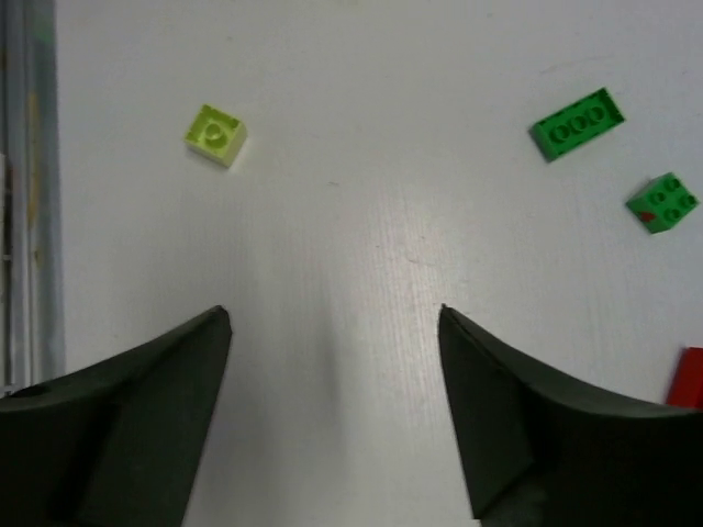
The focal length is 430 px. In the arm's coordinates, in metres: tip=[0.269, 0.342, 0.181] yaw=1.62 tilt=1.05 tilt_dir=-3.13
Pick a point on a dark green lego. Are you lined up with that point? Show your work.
Dark green lego: at (591, 115)
Where the gripper would land, going straight down: (329, 328)
Error right in the picture ≈ 0.197 m
Error up in the picture ≈ 0.162 m
Picture right, in the arm's axes = (cos(yaw), sin(yaw)) = (cos(1.62), sin(1.62)) = (-0.049, 0.999)
Picture up, in the arm's axes = (-sin(yaw), cos(yaw)) = (-0.999, -0.049)
Move = error right × picture right + error up × picture up = 0.197 × (-0.049, 0.999) + 0.162 × (-0.999, -0.049) = (-0.171, 0.189) m
Target = tip + move = (0.269, 0.342) + (-0.171, 0.189) = (0.098, 0.531) m
Length of the move = √((-0.171)² + 0.189²) = 0.255 m
Lined up (within 0.02 m)? 0.255 ≥ 0.02, so no
